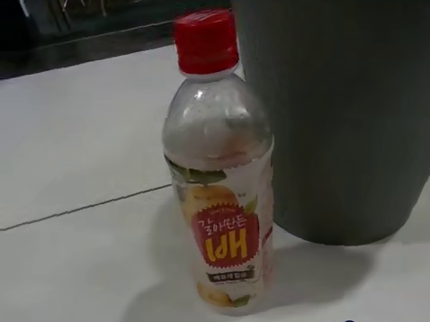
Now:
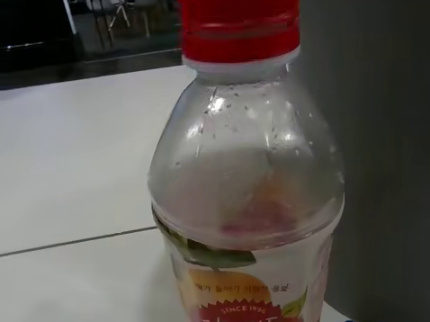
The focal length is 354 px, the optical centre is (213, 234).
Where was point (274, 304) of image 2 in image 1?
[240, 205]
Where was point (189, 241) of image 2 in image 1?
[189, 170]
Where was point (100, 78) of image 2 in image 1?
[74, 66]
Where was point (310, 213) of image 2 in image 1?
[253, 149]
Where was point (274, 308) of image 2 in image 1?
[240, 208]
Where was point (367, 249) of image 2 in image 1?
[303, 182]
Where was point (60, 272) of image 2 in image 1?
[79, 230]
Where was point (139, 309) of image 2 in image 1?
[147, 248]
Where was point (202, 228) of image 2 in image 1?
[197, 162]
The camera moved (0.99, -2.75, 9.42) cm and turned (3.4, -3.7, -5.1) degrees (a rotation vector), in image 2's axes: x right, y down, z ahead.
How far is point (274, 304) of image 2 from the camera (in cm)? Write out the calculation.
In image 1: (240, 205)
Lens distortion: small
Without the rotation = (240, 205) rotated by (-3.4, 3.7, 5.1) degrees = (265, 229)
Parallax in y = 229 − 304 = -75 px
Pixels from centre = 229 − 234 = -5 px
Depth = (focal length × move down − pixels from centre × move ahead) / parallax = (354 × (-2.75) − (-5) × 9.42) / (-75) = (-973.5 − (-47.1)) / (-75) = -926.4 / (-75) = 12.4 cm
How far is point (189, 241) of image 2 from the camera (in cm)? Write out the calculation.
In image 1: (189, 170)
Lens distortion: small
Without the rotation = (189, 170) rotated by (-3.4, 3.7, 5.1) degrees = (217, 191)
Parallax in y = 191 − 241 = -50 px
Pixels from centre = 191 − 234 = -43 px
Depth = (focal length × move down − pixels from centre × move ahead) / parallax = (354 × (-2.75) − (-43) × 9.42) / (-50) = (-973.5 − (-405.06)) / (-50) = -568.44 / (-50) = 11.4 cm
